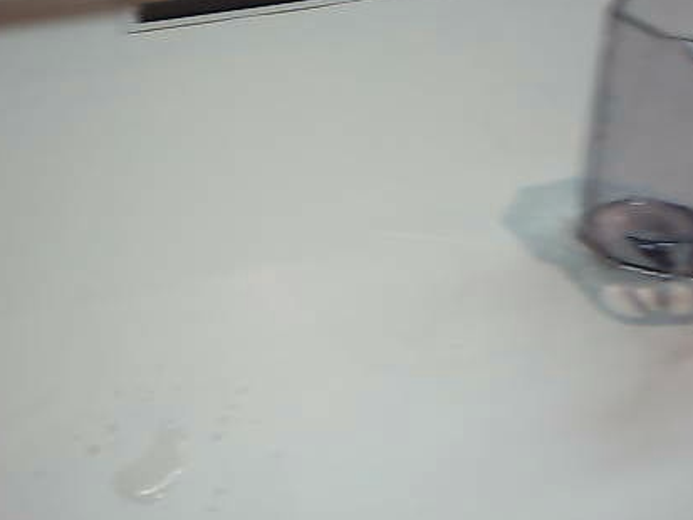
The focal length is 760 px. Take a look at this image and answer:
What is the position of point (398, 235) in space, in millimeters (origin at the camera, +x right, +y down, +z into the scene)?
(25, -12, 365)

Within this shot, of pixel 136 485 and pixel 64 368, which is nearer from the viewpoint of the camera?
pixel 136 485

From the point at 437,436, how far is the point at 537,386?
0.046 metres

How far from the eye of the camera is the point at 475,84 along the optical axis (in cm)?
50.3

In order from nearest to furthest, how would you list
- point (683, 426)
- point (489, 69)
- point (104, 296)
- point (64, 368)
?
point (683, 426) < point (64, 368) < point (104, 296) < point (489, 69)

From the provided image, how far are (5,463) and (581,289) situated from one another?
0.781 feet

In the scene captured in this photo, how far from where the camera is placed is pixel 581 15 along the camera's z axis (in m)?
0.596

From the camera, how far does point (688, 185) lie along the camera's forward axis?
0.966 feet

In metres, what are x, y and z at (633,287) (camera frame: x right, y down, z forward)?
(0.121, 0.012, 0.333)

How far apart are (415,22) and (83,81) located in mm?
252

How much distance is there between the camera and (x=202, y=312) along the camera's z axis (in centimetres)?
32.0

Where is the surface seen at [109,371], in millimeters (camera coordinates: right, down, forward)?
(-93, 44, 291)

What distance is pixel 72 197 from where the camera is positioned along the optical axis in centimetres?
39.6

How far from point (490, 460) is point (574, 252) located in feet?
0.427

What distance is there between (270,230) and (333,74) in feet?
0.616

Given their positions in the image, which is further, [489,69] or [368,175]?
[489,69]

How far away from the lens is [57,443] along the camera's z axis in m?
0.262

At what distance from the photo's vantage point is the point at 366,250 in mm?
355

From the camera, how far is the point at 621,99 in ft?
0.992

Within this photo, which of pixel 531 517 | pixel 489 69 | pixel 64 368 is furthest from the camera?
pixel 489 69

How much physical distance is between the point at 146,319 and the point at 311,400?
0.277 feet

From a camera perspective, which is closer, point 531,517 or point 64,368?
point 531,517

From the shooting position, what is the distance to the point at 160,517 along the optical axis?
0.238 metres
